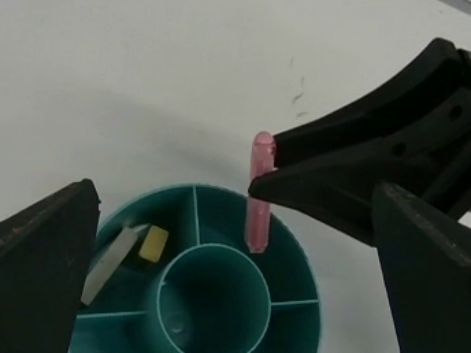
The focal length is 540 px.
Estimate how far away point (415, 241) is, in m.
0.113
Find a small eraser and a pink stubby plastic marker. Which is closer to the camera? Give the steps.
Small eraser: at (156, 240), depth: about 34.5 cm
Pink stubby plastic marker: at (266, 144), depth: about 29.0 cm
Comparison: 29.0 < 34.5
Answer: pink stubby plastic marker
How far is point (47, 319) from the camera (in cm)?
11.4
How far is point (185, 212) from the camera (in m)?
0.335
